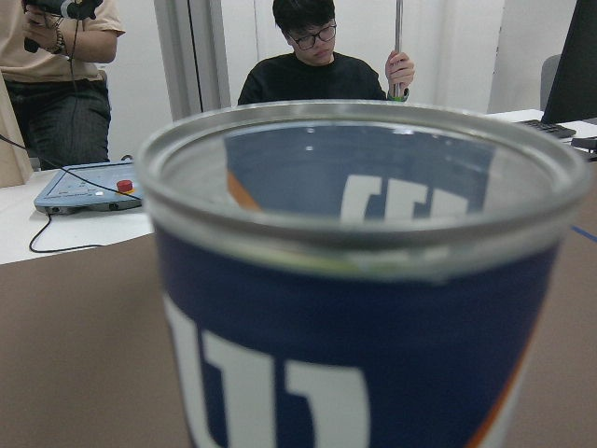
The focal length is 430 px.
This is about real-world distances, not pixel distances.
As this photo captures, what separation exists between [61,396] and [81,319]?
0.089 metres

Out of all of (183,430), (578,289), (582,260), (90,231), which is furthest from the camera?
(90,231)

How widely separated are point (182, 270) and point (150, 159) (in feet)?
0.207

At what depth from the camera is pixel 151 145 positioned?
0.212 metres

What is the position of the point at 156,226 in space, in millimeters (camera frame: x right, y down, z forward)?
(-54, 0, 163)

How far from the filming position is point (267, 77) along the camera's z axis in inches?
51.48

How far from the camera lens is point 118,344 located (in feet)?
1.164

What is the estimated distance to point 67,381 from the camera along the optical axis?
0.322m

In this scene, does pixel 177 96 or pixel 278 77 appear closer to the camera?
pixel 177 96

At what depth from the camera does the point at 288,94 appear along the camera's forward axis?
1.311m

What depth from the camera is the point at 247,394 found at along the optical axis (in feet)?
0.569

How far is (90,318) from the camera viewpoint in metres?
0.385

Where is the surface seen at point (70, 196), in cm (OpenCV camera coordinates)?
(-43.7, -5.6, 82.9)

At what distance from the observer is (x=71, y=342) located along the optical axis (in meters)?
0.359

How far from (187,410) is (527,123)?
4.080 ft

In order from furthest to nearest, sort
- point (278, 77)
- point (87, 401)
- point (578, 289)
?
point (278, 77) > point (578, 289) > point (87, 401)

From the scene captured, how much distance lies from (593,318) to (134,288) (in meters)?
0.415

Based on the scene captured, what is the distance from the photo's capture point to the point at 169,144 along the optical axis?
0.680 feet

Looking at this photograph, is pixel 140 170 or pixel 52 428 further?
pixel 52 428

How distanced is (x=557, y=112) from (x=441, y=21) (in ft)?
5.119

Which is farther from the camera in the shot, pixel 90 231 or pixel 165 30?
pixel 90 231

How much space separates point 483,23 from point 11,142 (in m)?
1.898

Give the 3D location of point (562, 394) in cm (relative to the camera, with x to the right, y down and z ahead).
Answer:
(18.2, 11.6, 29.7)
